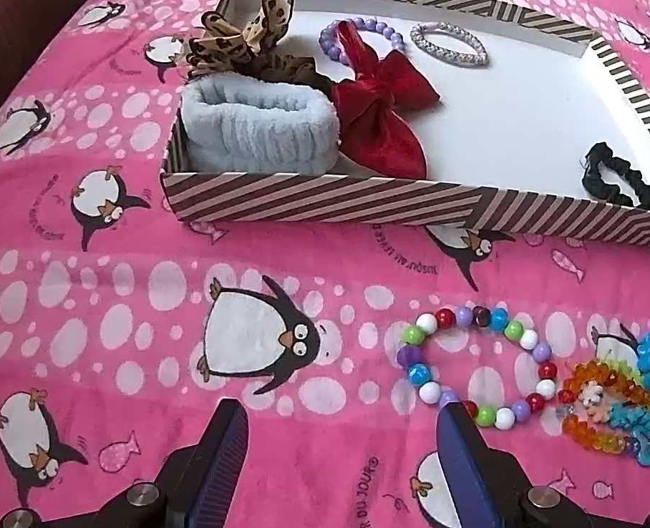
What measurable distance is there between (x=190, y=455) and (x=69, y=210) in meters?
0.183

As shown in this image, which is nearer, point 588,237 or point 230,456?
point 230,456

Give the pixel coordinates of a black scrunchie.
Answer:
(621, 183)

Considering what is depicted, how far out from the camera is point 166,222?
21.4cm

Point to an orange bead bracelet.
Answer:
(607, 404)

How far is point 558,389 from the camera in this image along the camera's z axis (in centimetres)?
18.3

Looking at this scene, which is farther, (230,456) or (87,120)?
(87,120)

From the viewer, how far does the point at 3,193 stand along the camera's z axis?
21.8cm

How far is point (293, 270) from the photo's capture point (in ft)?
0.668

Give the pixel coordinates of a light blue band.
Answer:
(253, 125)

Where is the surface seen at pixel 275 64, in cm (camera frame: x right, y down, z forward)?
(-3.0, -12.2, 24.9)

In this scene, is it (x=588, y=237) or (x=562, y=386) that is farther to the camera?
(x=588, y=237)

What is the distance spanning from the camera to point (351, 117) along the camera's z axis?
21.3 cm

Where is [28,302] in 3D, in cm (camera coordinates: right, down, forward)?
(-14.8, 1.6, 18.4)

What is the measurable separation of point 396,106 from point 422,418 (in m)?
0.189

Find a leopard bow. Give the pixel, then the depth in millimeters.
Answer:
(235, 36), 185 millimeters

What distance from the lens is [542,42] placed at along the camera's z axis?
33.7 cm

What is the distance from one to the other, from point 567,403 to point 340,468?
0.110 m

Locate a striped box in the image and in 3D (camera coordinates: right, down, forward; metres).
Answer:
(346,202), at (0.010, -0.028, 0.202)

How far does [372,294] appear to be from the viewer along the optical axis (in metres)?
0.199

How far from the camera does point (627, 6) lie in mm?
416

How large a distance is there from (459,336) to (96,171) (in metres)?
0.216

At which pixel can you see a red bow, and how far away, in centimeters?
[382,108], 23.2 centimeters
